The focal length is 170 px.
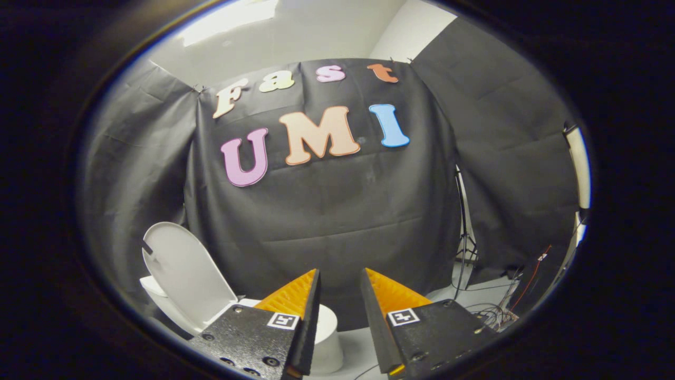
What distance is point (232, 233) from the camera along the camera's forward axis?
2.132 ft

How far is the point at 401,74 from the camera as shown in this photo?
86.6 cm

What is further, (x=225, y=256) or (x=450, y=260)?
(x=450, y=260)

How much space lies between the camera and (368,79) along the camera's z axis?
2.703ft

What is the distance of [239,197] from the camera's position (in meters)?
0.679

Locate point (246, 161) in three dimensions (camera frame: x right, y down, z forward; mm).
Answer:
(-466, -181, 713)

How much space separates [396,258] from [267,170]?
2.392ft

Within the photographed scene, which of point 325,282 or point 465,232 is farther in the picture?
point 465,232

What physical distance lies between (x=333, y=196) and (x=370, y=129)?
0.413m

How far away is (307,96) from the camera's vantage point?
2.571ft

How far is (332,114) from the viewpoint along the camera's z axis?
29.77 inches

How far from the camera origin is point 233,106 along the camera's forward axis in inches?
30.38

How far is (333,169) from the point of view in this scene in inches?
28.19

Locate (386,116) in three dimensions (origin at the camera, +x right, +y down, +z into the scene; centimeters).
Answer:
(22.7, -45.6, 77.4)

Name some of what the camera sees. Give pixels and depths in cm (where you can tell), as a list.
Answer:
- black cloth wall [326,211]: 68.9 cm
- white plastic oval toilet lid [182,274]
- white ceramic toilet bowl [329,338]

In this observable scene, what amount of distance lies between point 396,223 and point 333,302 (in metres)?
0.511

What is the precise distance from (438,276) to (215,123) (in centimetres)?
170.3
